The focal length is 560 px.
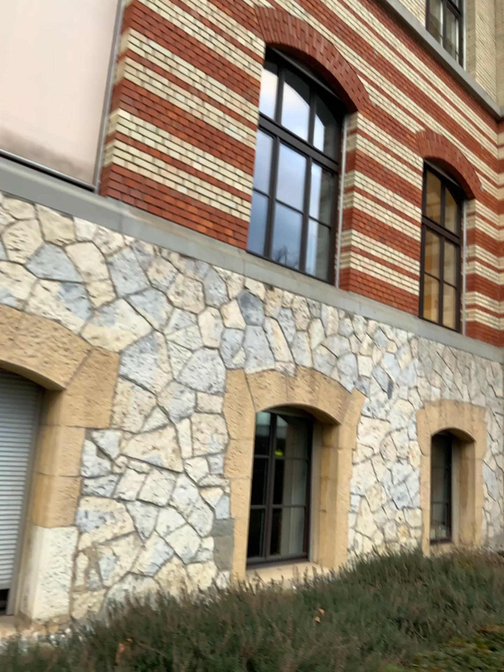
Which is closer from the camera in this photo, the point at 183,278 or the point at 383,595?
the point at 383,595

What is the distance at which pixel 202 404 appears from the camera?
4902 mm

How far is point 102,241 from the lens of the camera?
4.38 meters

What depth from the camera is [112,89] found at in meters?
4.80

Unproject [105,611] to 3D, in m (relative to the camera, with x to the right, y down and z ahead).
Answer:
(-0.82, 1.60, 3.17)

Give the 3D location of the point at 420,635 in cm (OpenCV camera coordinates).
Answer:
(99, 179, 328)

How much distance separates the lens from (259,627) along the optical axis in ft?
9.86

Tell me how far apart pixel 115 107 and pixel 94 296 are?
1703mm

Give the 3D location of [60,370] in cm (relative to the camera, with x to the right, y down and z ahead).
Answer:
(-138, 30, 407)

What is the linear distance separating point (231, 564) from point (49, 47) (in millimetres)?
4568

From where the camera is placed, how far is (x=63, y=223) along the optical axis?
417 cm

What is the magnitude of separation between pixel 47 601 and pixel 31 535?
0.45 metres

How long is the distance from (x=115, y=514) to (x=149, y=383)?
40.9 inches

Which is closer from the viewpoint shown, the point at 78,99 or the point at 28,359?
the point at 28,359

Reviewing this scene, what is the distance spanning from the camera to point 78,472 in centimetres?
411

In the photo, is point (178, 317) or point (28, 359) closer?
point (28, 359)

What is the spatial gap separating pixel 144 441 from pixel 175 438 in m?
0.30

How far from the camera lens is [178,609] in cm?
322

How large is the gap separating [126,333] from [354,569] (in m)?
2.57

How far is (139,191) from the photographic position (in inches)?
189

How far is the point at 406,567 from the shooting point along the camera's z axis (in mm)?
4535
